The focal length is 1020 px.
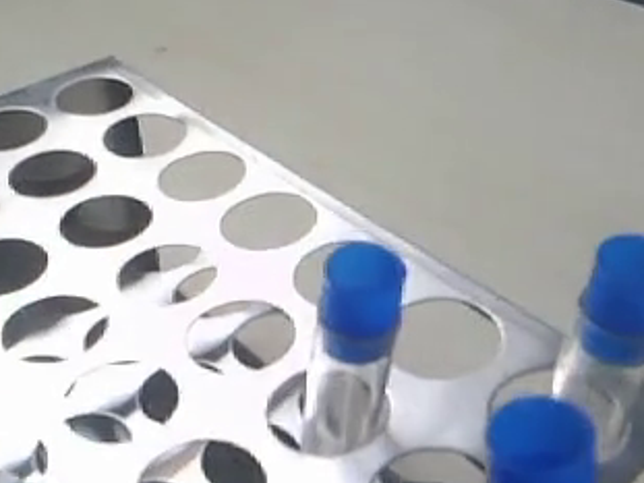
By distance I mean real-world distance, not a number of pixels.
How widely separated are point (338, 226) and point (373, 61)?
0.928 ft

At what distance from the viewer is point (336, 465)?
165 millimetres

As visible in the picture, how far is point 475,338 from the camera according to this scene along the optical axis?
31.7cm

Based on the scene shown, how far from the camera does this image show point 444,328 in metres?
0.322

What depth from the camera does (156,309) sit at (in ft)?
0.651

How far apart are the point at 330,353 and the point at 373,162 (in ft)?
0.853

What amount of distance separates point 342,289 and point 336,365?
15 mm

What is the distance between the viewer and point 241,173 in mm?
244

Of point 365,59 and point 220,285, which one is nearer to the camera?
point 220,285

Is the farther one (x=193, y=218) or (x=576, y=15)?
(x=576, y=15)

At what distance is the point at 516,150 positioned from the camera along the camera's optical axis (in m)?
0.411

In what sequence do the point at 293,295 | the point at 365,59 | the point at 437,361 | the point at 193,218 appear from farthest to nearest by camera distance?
the point at 365,59
the point at 437,361
the point at 193,218
the point at 293,295

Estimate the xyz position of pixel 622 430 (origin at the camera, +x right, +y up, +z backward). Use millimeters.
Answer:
(46, -29, -161)

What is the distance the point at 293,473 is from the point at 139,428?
0.093 feet

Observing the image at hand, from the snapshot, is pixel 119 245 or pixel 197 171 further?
pixel 197 171

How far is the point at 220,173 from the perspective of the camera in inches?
9.83

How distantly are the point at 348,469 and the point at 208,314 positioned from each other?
0.048 meters

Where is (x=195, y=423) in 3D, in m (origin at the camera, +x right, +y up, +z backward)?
(-0.022, -0.031, -0.173)

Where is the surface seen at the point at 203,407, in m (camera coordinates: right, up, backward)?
(-0.021, -0.029, -0.176)

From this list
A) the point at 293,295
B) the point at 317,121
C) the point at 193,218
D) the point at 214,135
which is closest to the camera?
the point at 293,295

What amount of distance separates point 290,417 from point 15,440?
0.048 metres

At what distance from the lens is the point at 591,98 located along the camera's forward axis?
445mm

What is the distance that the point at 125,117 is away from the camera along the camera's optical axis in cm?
26.1
